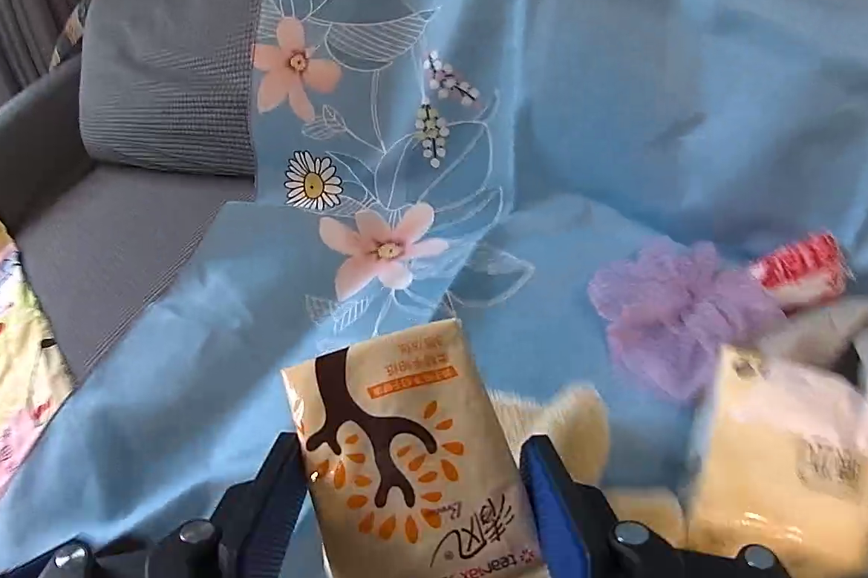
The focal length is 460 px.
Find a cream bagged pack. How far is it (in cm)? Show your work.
Pixel: (414, 478)
Edges: (312, 500), (506, 445)
Size in pixels = √((506 − 312)² + (500 − 445)²) = 202 px
Physical size ≈ 4.9 cm
Distance = focal length × physical size ÷ size in pixels = 460 × 4.9 ÷ 202 = 11.2 cm
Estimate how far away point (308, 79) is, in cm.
33.1
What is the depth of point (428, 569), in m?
0.09
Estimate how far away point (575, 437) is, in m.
0.16
